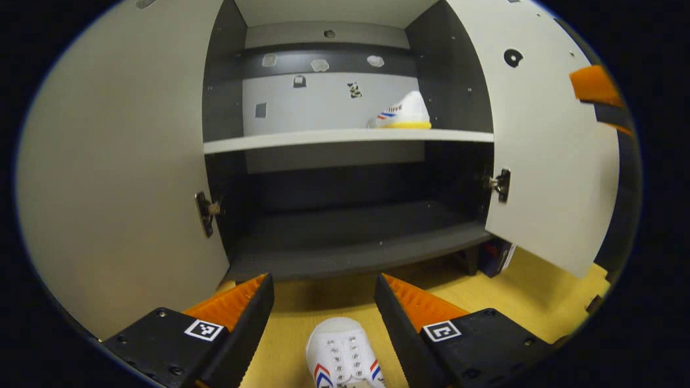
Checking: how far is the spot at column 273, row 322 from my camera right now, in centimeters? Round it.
approximately 28 centimeters
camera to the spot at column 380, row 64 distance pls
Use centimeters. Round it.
approximately 47 centimeters
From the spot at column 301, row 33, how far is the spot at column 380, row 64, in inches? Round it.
approximately 9 inches
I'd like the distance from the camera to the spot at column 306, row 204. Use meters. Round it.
approximately 0.52 meters
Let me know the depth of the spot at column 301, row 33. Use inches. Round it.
approximately 16 inches
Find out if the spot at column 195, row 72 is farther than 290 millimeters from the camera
no
